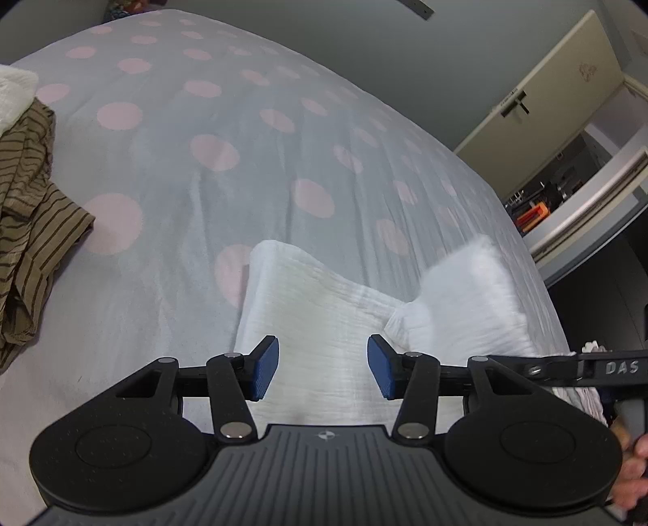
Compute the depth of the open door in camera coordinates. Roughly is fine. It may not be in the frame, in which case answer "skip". approximately 140 centimeters
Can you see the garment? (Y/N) Y
